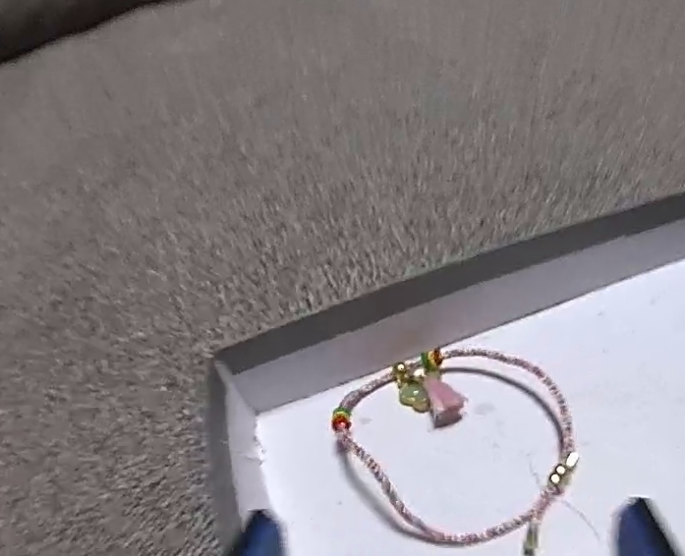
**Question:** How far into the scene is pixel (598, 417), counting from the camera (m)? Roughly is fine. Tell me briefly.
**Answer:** Pixel (598, 417) has a depth from the camera of 0.18 meters.

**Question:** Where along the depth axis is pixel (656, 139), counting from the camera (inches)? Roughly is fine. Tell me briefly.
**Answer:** The camera sees pixel (656, 139) at a depth of 12 inches.

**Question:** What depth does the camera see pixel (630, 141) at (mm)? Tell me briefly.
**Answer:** From the viewpoint of this photo, pixel (630, 141) is 297 millimeters away.

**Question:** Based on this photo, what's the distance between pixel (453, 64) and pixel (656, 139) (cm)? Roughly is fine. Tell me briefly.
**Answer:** As the crow flies, pixel (453, 64) to pixel (656, 139) is 15 centimeters.

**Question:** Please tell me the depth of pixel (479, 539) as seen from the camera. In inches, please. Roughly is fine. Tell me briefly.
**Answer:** The estimated depth of pixel (479, 539) from the camera is 6 inches.

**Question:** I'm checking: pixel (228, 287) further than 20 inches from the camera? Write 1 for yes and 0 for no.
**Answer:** 0

